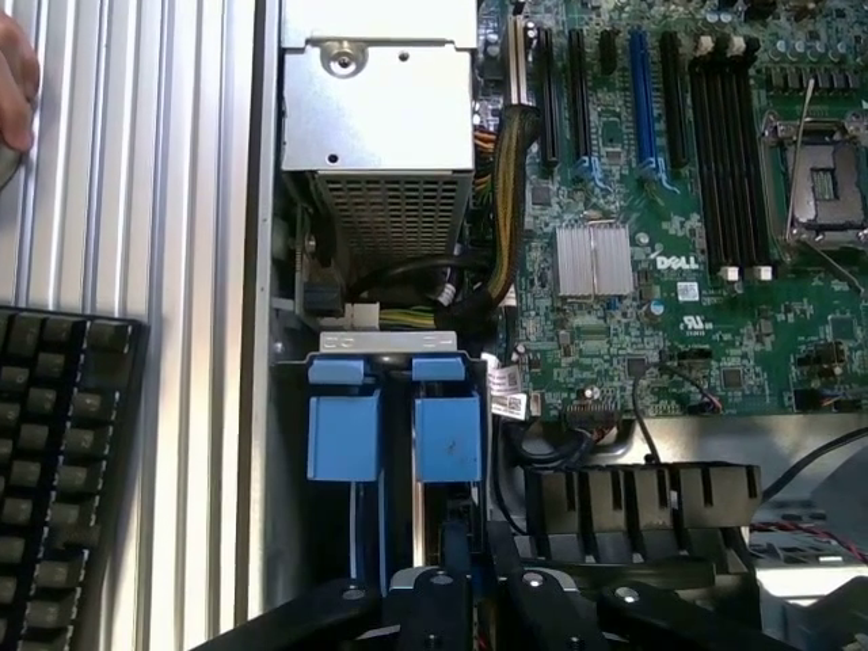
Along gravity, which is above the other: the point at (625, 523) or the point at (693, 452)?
the point at (625, 523)
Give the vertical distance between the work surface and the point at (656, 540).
about 9.1 cm
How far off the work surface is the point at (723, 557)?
about 9.1 cm
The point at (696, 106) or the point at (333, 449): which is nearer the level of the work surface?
the point at (696, 106)
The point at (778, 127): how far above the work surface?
about 1.5 cm
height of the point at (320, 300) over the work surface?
about 13.9 cm
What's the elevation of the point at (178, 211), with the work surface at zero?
about 0.0 cm
